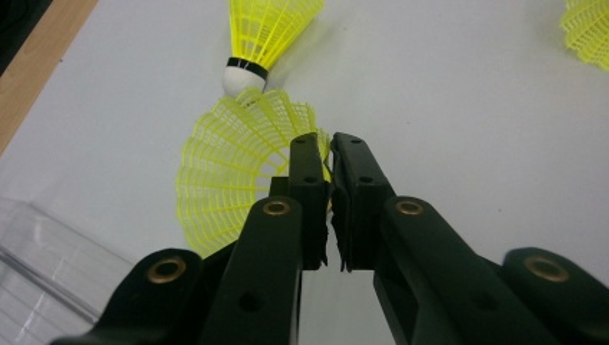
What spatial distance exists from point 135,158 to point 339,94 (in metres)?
0.148

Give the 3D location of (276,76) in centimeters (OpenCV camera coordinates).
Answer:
(-1.9, -6.6, 21.3)

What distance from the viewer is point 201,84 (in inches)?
8.90

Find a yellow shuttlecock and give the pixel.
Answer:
(237, 168)

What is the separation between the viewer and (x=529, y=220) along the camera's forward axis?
15.3 cm

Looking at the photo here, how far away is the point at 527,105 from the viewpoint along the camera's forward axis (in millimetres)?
171

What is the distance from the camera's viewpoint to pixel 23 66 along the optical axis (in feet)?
1.002

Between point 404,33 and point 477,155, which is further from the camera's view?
point 404,33

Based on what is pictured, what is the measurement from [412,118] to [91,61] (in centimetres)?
26.2

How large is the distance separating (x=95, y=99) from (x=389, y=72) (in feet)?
0.735

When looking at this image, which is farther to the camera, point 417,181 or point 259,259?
point 417,181

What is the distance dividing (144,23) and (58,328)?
232mm

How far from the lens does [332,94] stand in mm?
200

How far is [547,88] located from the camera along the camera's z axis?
0.171 m

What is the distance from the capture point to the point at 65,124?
0.243 metres

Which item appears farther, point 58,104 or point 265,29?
point 58,104

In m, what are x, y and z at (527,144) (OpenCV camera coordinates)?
(0.119, -0.015, 0.165)

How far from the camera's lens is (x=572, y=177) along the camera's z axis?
15.5 cm
